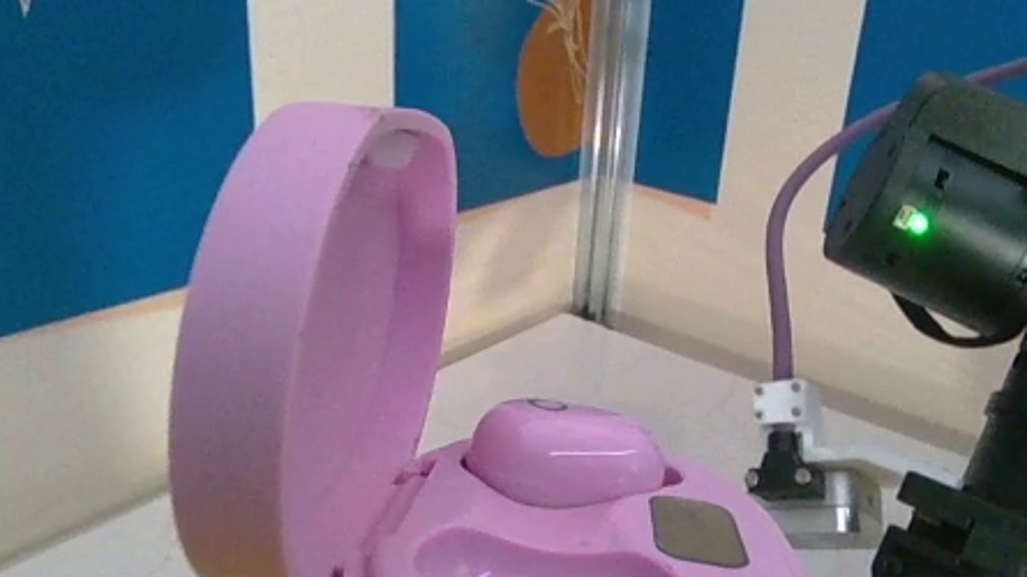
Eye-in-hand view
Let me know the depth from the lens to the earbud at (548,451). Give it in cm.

8.7

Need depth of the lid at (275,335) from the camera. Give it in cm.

5.9

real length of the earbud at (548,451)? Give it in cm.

2.0

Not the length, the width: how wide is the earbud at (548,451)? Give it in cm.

1.0

